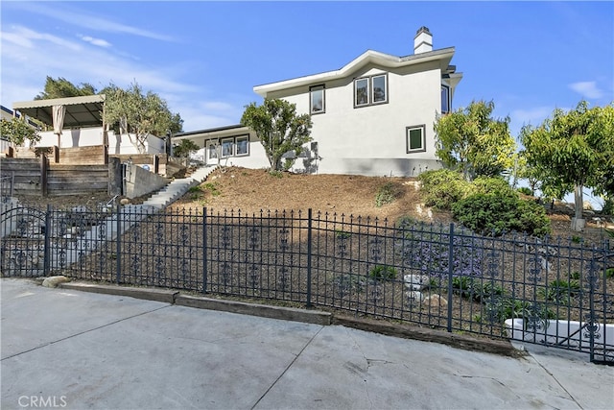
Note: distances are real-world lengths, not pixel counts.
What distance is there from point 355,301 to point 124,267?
4850mm

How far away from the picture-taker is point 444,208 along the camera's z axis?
33.6 feet

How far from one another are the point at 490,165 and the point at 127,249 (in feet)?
41.4

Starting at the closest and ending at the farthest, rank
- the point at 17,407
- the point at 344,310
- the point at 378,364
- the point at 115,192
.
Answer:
the point at 17,407
the point at 378,364
the point at 344,310
the point at 115,192

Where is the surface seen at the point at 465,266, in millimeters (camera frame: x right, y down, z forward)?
(3205, 1239, 6480)

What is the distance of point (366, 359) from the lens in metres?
3.50

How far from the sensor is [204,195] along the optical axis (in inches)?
535

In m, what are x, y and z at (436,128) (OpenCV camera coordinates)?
(5.90, -3.48, 14.57)

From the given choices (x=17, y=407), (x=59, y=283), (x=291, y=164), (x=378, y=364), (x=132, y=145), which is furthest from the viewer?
(x=132, y=145)

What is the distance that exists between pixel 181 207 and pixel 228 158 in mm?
10791

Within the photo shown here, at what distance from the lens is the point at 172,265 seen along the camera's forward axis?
634 centimetres

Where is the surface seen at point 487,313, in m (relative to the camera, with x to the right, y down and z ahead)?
(2.55, 1.53, 4.52)

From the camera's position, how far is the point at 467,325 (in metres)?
4.53

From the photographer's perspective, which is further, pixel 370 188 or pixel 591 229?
pixel 370 188

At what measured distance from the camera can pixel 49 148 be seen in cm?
1700

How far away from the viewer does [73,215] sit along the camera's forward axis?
285 inches

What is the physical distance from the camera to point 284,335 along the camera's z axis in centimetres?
405

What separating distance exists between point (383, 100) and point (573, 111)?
919 centimetres

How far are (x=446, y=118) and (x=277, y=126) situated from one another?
8.12 meters

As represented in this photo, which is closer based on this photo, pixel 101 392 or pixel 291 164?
pixel 101 392

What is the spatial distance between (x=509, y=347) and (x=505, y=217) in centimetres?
517

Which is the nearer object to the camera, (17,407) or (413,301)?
(17,407)

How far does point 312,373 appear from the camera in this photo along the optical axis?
310cm
